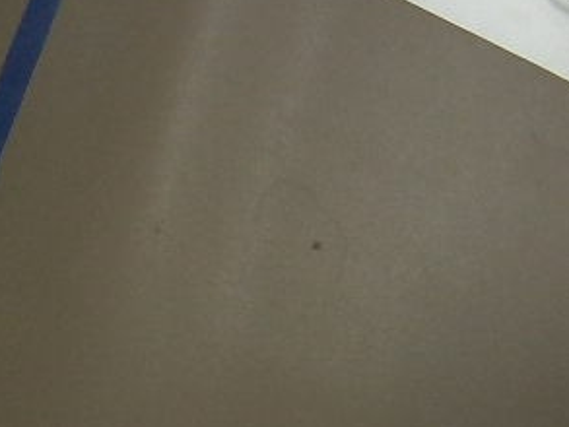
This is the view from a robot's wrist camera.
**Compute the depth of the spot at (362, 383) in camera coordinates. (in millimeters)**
323 millimeters

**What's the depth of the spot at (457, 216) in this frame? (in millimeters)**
360 millimeters

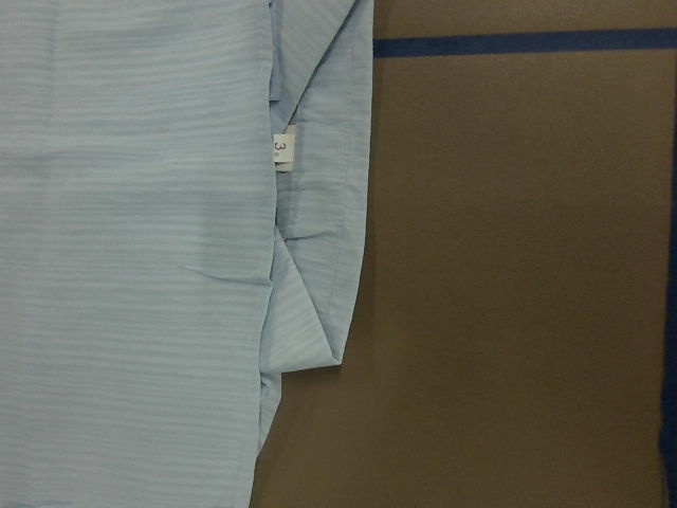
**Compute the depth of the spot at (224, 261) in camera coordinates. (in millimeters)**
269 millimeters

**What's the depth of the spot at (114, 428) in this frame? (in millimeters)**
280 millimeters

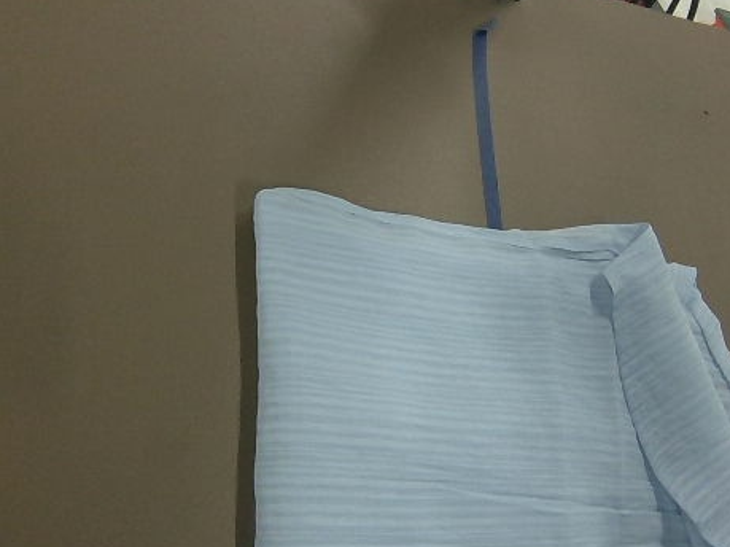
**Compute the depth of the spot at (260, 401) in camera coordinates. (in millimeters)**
333 millimeters

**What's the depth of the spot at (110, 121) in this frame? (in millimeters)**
354 millimeters

